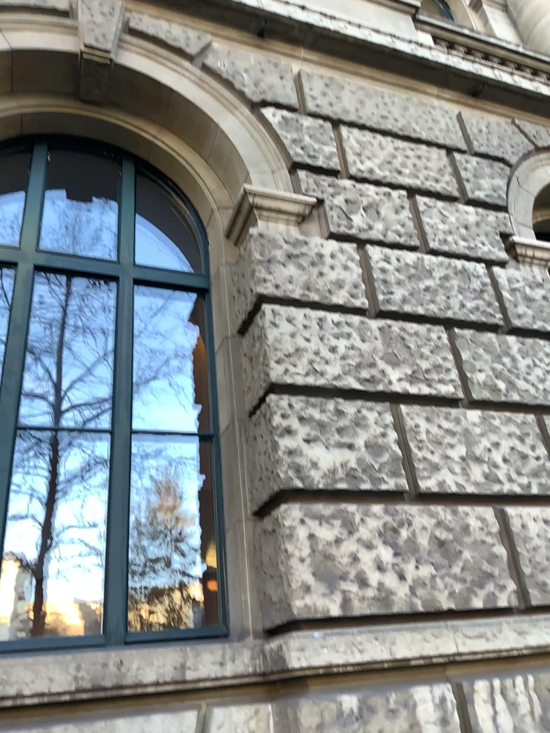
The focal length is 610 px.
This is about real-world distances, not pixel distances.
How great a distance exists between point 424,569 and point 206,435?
132 centimetres

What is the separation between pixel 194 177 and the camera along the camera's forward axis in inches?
153

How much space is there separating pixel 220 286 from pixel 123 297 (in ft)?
1.88

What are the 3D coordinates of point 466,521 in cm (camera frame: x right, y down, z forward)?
(89, 75, 282)

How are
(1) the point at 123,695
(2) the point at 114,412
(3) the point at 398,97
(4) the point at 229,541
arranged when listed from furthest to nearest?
(3) the point at 398,97
(2) the point at 114,412
(4) the point at 229,541
(1) the point at 123,695

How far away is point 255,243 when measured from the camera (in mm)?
3344

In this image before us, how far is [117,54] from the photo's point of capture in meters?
3.67

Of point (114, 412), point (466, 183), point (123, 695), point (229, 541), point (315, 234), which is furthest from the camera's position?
point (466, 183)

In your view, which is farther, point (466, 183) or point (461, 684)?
point (466, 183)

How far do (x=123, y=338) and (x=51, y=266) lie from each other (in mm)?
626

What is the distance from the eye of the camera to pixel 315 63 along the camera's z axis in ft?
14.3

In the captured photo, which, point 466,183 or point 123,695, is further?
point 466,183

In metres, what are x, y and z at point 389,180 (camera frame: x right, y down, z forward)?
(0.75, -1.16, 3.94)

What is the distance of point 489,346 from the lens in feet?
11.3

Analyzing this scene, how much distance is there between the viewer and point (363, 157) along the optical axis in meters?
3.98

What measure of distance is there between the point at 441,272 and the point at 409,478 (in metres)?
1.39

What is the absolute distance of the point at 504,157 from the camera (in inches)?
180

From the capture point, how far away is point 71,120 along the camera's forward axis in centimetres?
379

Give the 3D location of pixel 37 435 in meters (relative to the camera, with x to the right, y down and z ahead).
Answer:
(-1.17, 0.38, 3.01)

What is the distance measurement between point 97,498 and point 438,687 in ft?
5.59

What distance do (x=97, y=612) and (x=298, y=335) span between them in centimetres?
156

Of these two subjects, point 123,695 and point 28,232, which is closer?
point 123,695

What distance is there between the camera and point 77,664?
7.34 ft
